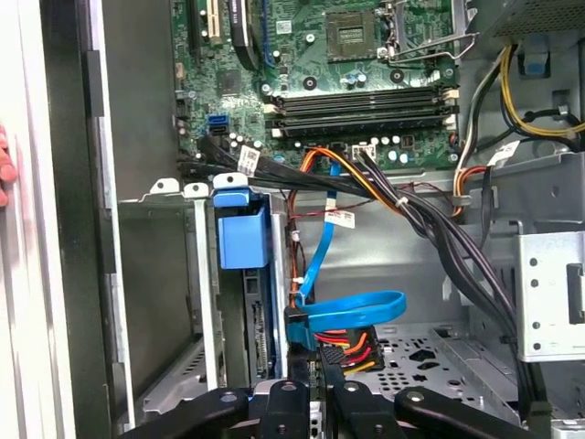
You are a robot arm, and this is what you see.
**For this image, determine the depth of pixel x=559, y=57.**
31.0 centimeters

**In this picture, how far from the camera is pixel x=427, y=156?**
31.2 centimeters

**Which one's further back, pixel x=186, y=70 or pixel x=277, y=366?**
pixel x=186, y=70

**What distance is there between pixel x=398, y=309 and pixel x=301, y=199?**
16.2 centimeters

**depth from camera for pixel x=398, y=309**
18.9 centimeters

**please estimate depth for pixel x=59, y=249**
17.2 centimeters

